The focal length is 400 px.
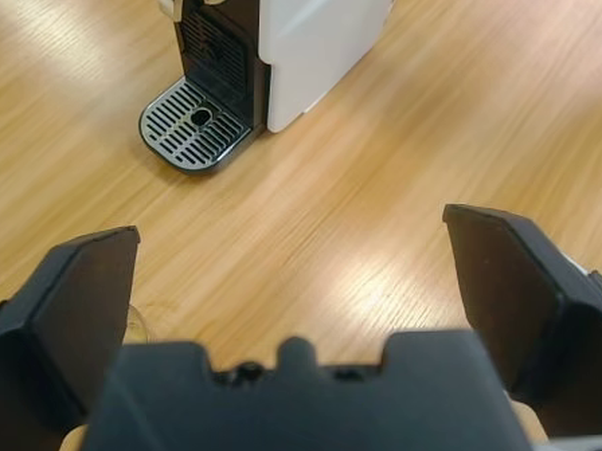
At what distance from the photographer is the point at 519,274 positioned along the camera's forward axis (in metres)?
0.087

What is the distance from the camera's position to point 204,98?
370 mm

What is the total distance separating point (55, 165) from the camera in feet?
1.165

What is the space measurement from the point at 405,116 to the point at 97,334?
396 mm

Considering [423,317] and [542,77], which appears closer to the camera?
[423,317]

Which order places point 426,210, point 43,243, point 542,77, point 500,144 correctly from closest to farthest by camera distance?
point 43,243 → point 426,210 → point 500,144 → point 542,77

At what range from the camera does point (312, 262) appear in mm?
356

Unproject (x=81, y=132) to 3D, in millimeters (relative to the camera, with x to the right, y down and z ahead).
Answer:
(-204, -87, 370)

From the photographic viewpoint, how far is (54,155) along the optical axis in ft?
1.176

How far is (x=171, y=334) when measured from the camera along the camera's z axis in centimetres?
31.7

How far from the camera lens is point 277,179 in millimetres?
382

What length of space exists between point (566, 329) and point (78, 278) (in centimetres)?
10.1

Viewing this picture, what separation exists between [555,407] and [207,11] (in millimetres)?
301

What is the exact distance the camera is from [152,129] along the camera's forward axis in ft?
1.165

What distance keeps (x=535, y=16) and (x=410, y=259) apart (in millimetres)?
362

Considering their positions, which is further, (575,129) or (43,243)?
(575,129)

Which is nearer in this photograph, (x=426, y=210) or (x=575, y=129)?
(x=426, y=210)

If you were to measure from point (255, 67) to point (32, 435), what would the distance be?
0.911 feet

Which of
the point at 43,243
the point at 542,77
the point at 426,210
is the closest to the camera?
the point at 43,243

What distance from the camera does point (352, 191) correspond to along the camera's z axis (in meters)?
0.388

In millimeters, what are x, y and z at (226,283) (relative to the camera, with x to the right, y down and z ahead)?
(-64, 50, 339)

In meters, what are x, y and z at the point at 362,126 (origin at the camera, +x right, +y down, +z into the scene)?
(0.062, -0.099, 0.417)

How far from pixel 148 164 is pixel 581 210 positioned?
0.428m
